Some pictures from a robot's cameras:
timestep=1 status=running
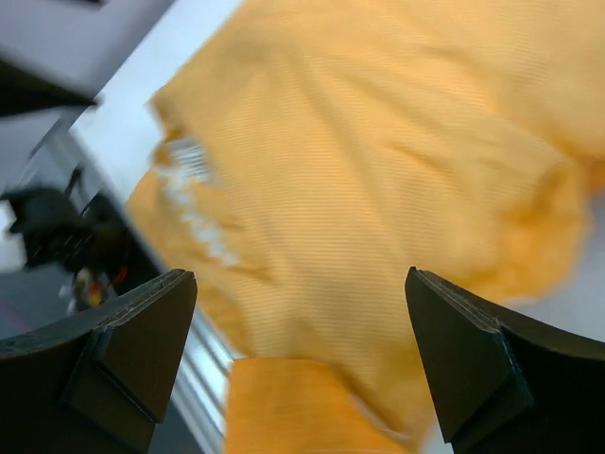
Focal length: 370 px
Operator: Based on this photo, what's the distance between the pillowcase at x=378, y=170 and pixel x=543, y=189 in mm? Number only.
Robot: 87
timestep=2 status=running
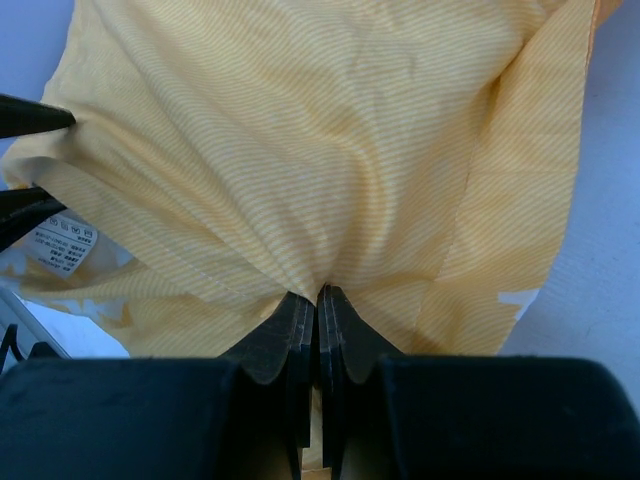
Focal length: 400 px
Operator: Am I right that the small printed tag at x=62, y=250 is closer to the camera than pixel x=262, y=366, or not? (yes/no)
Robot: no
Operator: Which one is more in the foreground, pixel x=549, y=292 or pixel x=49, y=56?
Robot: pixel x=549, y=292
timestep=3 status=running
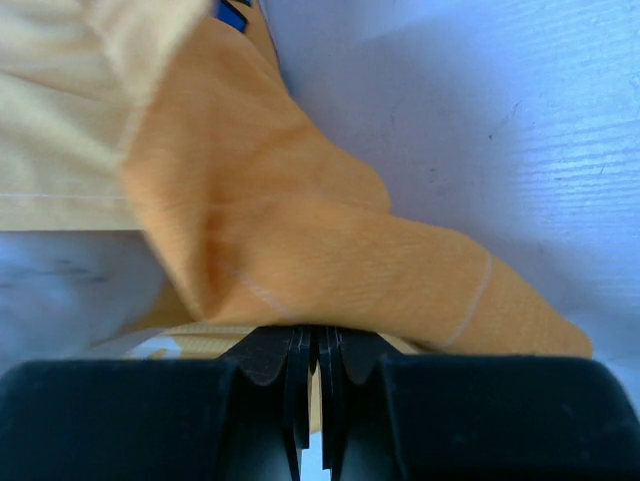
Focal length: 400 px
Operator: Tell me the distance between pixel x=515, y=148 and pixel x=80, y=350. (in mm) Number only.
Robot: 216
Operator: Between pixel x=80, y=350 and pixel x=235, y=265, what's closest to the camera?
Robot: pixel x=235, y=265
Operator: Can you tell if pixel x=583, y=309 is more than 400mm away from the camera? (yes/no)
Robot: no
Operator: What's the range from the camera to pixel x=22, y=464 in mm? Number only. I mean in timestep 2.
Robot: 28
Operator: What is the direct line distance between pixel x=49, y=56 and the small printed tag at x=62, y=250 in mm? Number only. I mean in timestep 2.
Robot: 477
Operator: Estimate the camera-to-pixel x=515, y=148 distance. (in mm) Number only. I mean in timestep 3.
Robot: 173
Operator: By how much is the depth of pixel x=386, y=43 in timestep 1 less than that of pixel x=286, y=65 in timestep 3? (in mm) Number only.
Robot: 35
